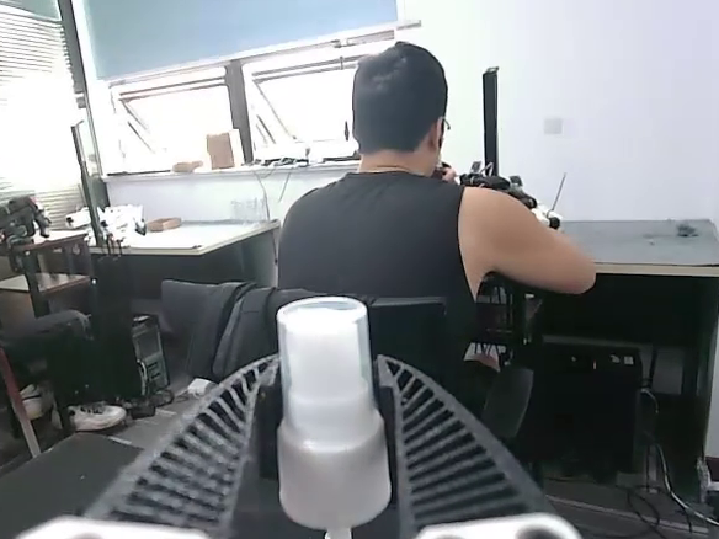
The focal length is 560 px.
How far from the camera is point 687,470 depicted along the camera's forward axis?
5.023 ft

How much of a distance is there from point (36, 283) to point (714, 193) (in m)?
2.37

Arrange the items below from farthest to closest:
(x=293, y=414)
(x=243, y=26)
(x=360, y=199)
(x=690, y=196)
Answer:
1. (x=243, y=26)
2. (x=690, y=196)
3. (x=360, y=199)
4. (x=293, y=414)

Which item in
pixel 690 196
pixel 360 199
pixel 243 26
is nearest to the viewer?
pixel 360 199

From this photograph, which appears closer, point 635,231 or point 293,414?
point 293,414

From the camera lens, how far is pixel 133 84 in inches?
117.61

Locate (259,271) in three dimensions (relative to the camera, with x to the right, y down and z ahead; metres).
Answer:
(-0.456, 0.009, 2.527)

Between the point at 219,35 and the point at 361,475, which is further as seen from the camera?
the point at 219,35

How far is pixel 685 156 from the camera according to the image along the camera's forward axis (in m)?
1.52

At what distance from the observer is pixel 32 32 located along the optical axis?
116.42 inches

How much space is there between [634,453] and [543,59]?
3.801 ft

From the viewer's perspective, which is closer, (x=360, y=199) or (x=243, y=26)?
(x=360, y=199)

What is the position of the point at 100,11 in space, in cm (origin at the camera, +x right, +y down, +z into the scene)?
(-137.7, -137.1, 295.7)

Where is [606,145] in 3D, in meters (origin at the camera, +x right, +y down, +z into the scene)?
(0.714, -0.358, 1.638)

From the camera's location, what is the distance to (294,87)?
95.57 inches

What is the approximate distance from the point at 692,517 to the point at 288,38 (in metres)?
2.15

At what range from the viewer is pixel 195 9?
2594 mm

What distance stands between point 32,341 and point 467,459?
7.767 feet

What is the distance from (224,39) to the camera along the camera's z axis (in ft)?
8.33

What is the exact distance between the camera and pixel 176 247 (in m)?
2.15

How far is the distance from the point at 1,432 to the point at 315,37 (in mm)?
2030

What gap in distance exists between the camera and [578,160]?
1.70 m

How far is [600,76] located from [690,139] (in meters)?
0.30
